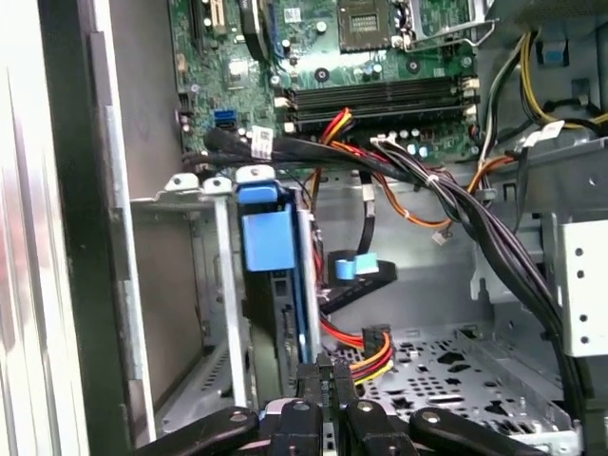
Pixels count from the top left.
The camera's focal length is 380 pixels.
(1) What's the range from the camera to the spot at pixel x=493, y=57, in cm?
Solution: 31.2cm
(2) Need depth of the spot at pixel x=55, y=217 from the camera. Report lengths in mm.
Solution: 332mm
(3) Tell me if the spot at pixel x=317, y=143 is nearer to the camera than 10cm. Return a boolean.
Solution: false
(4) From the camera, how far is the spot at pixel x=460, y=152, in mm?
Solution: 308mm
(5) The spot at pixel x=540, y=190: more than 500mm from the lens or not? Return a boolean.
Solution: false
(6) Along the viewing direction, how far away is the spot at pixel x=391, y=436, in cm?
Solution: 9.1cm
